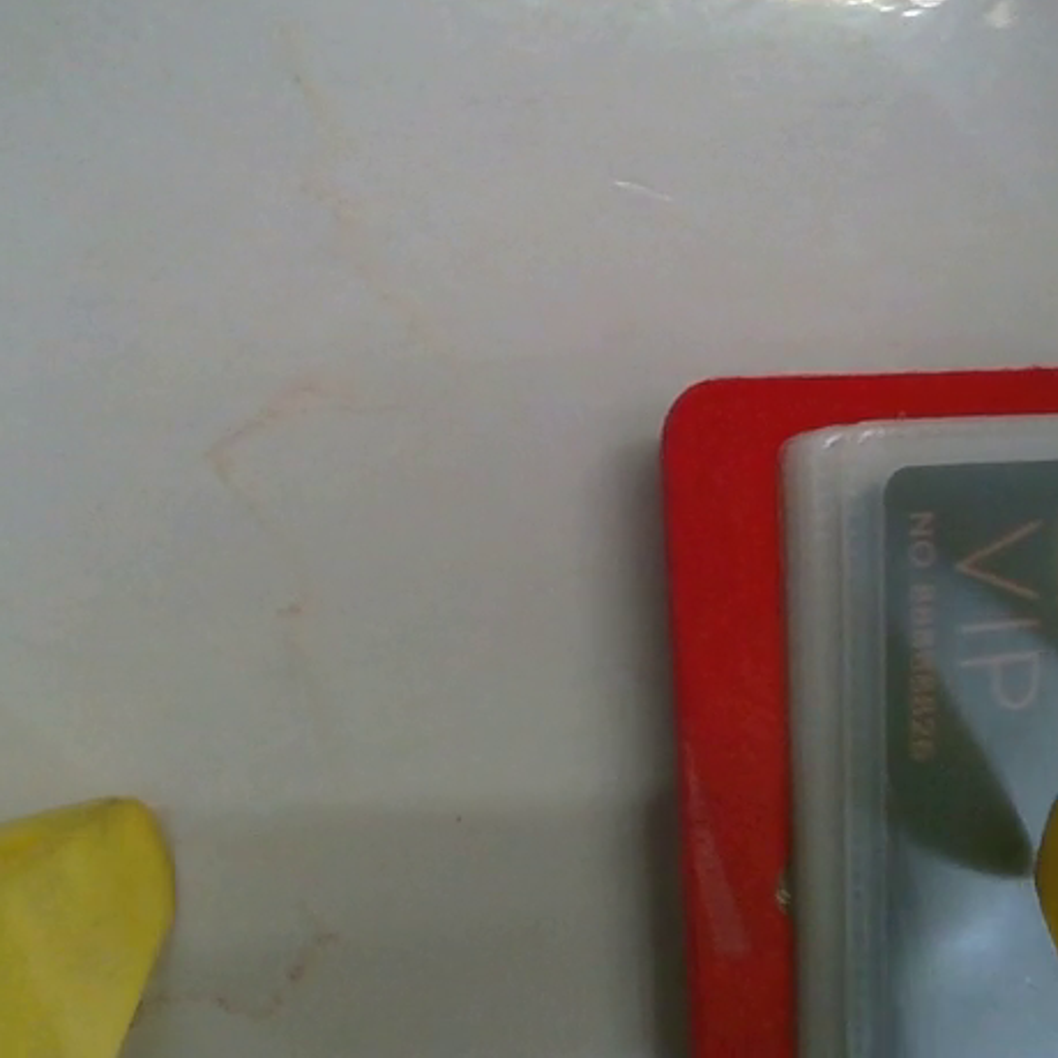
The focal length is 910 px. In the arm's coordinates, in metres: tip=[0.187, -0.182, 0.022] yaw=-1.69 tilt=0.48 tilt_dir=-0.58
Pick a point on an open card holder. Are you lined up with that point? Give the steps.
Open card holder: pixel (731, 713)
Spot straight below the gripper: (580, 813)
Error right in the picture ~ 0.015 m
Error up in the picture ~ 0.013 m
Picture right, in the arm's axes = (cos(yaw), sin(yaw)) = (cos(-1.69), sin(-1.69)) = (-0.119, -0.993)
Picture up, in the arm's axes = (-sin(yaw), cos(yaw)) = (0.993, -0.119)
Move = error right * picture right + error up * picture up = 0.015 * (-0.119, -0.993) + 0.013 * (0.993, -0.119) = (0.011, -0.016) m
Goal = tip + move = (0.187, -0.182) + (0.011, -0.016) = (0.198, -0.198) m
Length of the move = sqrt(0.011**2 + (-0.016)**2) = 0.019 m
Lined up (within 0.02 m)? 0.019 < 0.02, so yes
